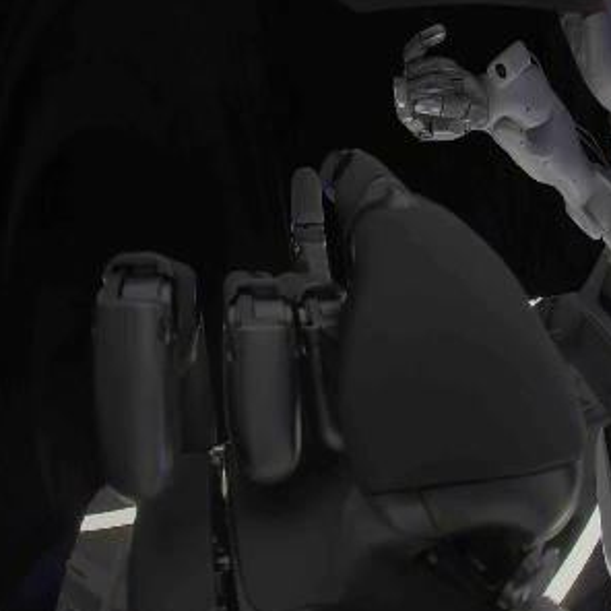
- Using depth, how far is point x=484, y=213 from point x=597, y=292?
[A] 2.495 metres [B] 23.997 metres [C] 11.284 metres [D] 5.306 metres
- [A]
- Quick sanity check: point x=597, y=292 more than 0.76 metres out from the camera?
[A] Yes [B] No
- [A]
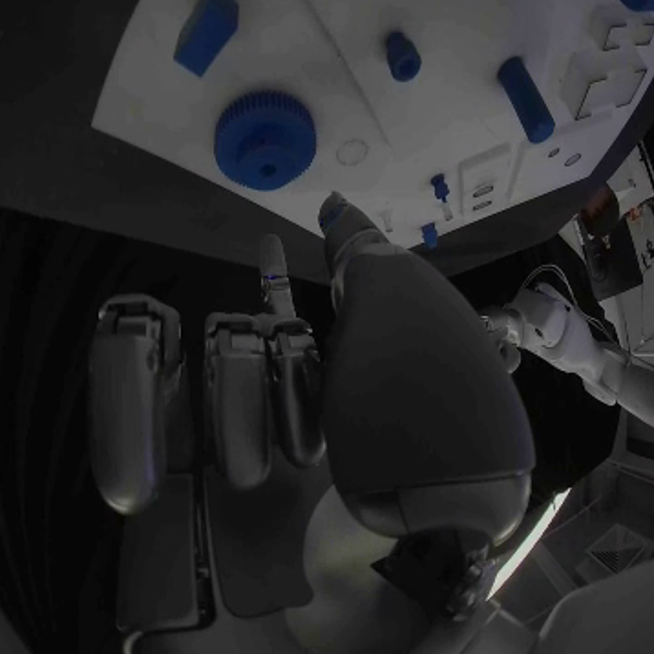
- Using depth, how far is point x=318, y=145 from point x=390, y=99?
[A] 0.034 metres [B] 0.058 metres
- [B]
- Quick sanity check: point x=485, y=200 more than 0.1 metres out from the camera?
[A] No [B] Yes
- [B]
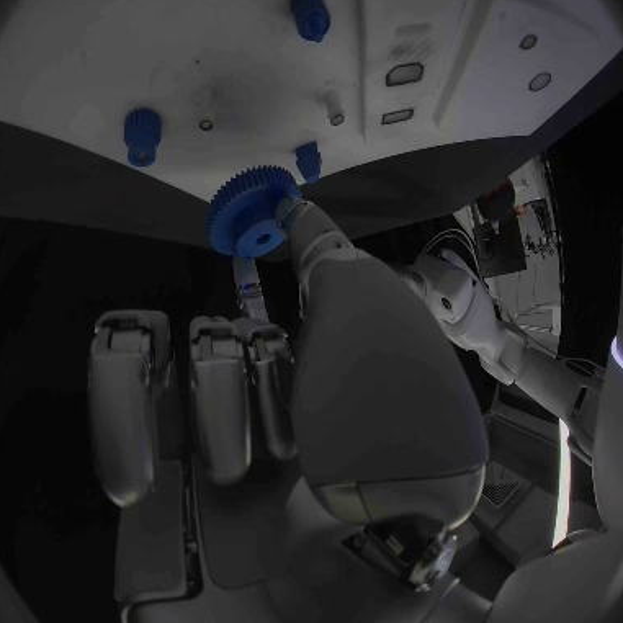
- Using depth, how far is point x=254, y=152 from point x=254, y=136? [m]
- 0.020 metres
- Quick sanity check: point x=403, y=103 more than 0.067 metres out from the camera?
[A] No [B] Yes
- [B]
